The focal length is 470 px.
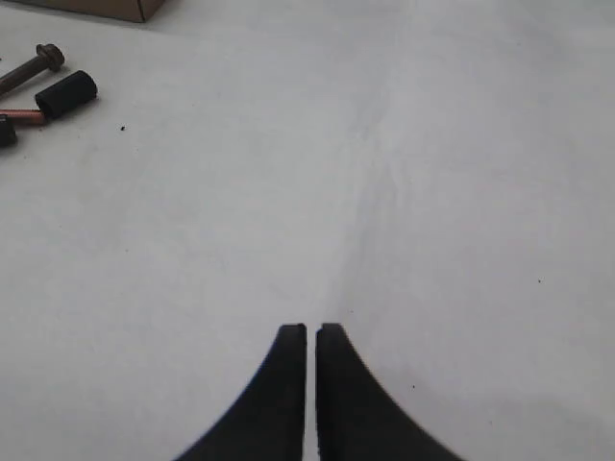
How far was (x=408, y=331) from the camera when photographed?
0.23m

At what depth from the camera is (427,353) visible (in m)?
0.22

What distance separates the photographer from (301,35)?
0.39 metres

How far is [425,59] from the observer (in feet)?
1.21

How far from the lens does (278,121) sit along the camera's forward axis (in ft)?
1.04

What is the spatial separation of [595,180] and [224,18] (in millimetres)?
304

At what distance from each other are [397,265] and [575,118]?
189 mm

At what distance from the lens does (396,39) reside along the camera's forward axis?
1.264 ft

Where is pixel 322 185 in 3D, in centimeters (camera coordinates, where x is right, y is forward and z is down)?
(0.6, 28.2, -1.4)

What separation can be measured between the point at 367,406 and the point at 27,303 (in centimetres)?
21.0

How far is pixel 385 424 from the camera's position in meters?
0.07

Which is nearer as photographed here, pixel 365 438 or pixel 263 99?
pixel 365 438

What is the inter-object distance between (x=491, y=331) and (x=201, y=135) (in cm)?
20.6

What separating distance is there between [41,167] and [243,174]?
11.9 centimetres

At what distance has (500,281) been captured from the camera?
0.25m

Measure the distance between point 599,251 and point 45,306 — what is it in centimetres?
29.0

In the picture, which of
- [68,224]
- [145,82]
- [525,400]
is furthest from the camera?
[145,82]

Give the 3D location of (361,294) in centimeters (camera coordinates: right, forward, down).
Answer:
(2.5, 23.8, 4.3)

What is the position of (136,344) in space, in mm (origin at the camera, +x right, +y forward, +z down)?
(-81, 219, 62)

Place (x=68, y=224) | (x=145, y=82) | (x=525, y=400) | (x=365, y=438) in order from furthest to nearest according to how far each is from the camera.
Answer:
(x=145, y=82) → (x=68, y=224) → (x=525, y=400) → (x=365, y=438)

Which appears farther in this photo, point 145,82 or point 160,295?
point 145,82

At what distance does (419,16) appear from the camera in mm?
410

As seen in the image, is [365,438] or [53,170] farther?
[53,170]
